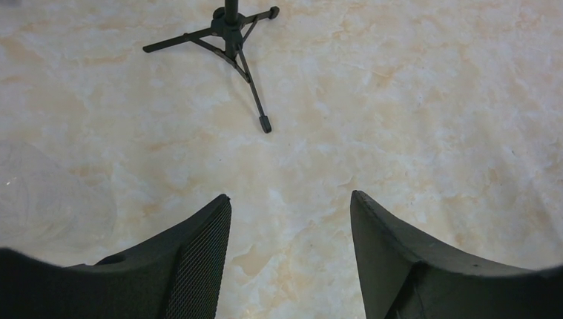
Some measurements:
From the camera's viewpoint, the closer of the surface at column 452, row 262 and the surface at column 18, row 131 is the surface at column 452, row 262.
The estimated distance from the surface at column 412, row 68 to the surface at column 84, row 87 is 44 centimetres.
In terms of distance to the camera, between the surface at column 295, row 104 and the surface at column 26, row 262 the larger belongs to the surface at column 295, row 104.
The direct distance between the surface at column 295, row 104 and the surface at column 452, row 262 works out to 36 centimetres.
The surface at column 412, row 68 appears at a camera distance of 47 centimetres.
